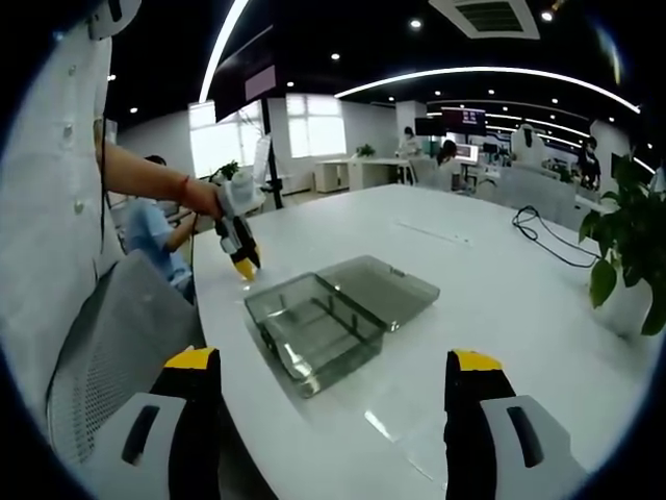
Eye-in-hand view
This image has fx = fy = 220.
If I'm looking through this camera, how far away is point (339, 189), in mm? A rough figure will do. Answer in JSON.
=> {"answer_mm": 5054}
Which is nearer to the camera, would you say: point (384, 189) or point (375, 346)? Answer in JSON.
=> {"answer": "point (375, 346)"}
From where this photo was taken, how far away is point (351, 434), in mm? A rough figure will do. Answer in JSON.
=> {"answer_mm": 154}
Distance, point (375, 346) to point (442, 246), in mm? A rough figure will do. Answer in JSON.
=> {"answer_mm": 356}
Kindly provide the distance between point (351, 434) and point (401, 355). I need it in mm. A rough figure will do. Answer in JSON.
=> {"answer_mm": 114}
Would point (442, 246) be more than 1000 mm from the camera in this shot? Answer in JSON.
=> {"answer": false}
Compute the depth of point (401, 355) in camera coordinates. I need it in mm. A rough figure will do. Answer in JSON.
=> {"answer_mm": 235}
Say the depth of point (302, 313). I need it in mm. A rough figure will do. Answer in JSON.
=> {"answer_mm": 323}
